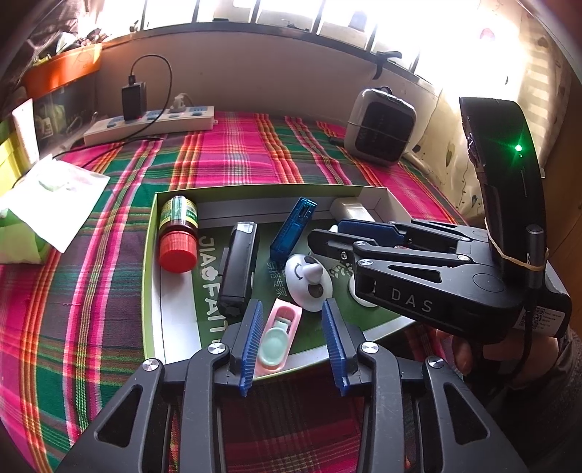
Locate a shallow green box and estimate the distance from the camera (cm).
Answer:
(149, 254), 12.4 cm

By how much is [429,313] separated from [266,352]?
83 millimetres

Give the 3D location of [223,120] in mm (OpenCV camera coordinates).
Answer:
(-129, -245, 370)

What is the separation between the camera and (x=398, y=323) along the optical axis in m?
0.166

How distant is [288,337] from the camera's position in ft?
0.390

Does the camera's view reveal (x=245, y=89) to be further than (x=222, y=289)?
Yes

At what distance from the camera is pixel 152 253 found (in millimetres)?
132

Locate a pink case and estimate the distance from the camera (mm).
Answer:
(278, 338), 117 mm

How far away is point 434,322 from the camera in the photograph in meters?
0.078

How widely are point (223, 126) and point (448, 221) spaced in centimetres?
43.1

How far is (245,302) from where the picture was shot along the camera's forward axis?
12.8cm

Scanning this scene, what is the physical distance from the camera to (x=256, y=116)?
16.20 inches

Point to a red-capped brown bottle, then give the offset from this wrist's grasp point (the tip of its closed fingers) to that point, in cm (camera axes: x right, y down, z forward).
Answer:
(178, 233), offset (-7.7, -4.5, 1.0)

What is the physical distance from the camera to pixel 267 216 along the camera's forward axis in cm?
20.7

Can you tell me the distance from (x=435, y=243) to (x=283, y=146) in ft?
0.893

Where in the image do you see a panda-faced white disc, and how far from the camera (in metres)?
[309, 280], 0.149 metres

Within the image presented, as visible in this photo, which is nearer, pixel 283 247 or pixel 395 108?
pixel 283 247

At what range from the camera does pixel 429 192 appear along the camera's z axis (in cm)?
37.5

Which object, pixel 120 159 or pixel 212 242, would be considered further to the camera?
pixel 120 159

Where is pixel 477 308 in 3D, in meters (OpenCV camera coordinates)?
(0.074, 0.024, 0.063)

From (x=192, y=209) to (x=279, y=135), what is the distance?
26.7cm

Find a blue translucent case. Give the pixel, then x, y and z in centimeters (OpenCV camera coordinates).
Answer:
[291, 229], at (0.1, -1.4, 17.1)
